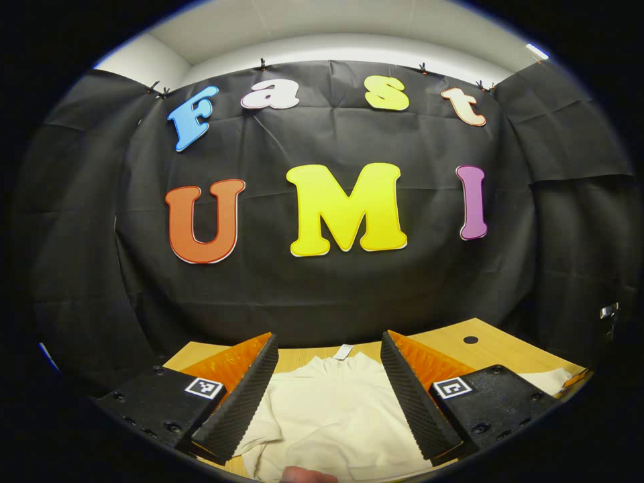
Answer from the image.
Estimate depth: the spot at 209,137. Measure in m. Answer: Around 0.598 m.
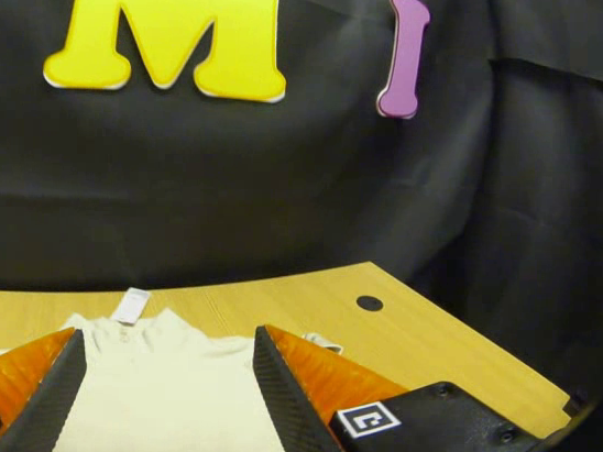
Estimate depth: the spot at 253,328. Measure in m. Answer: Around 0.471 m.
